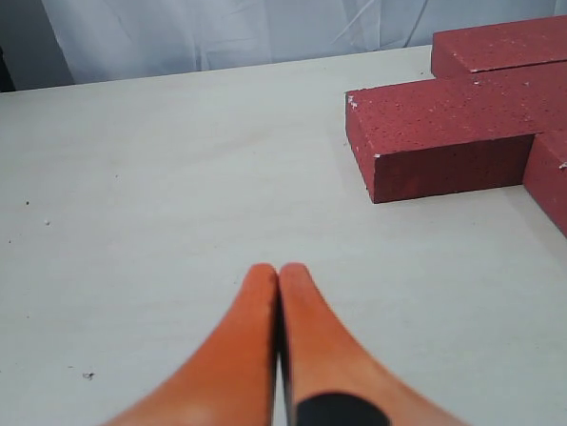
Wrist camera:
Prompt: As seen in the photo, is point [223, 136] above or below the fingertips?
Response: above

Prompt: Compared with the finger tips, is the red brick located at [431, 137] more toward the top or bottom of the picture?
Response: top

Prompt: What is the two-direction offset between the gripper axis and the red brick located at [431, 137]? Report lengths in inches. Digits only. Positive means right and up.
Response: (5.1, -1.4)

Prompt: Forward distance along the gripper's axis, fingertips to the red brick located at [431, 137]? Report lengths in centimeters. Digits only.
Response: 27.4

